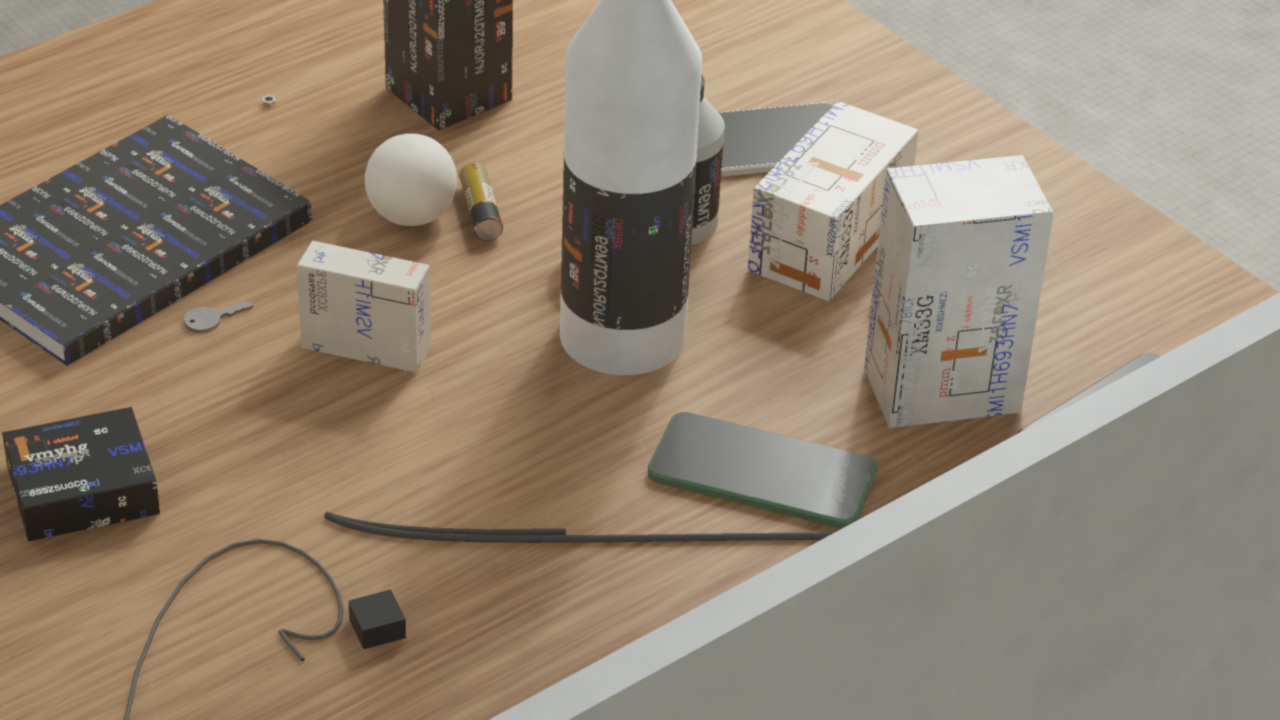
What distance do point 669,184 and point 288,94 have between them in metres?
0.455

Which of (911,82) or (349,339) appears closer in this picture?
(349,339)

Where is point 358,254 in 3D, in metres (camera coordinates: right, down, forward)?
(-0.191, -0.072, 1.904)

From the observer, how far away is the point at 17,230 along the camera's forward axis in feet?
6.566

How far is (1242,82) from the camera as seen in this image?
12.627 ft

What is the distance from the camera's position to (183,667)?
5.595ft

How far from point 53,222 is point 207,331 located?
6.12 inches

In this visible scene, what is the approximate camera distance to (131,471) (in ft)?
5.885

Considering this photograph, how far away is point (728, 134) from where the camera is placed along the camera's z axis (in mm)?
2140

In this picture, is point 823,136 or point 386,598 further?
point 823,136

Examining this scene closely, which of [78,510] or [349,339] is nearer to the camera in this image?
[78,510]

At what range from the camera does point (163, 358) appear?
1.927m

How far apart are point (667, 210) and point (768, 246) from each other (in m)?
0.169

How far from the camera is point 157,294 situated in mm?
1955

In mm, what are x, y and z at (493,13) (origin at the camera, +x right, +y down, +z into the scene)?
(-110, -261, 2113)

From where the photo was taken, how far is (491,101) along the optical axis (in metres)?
2.163

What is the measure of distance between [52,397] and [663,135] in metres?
0.452
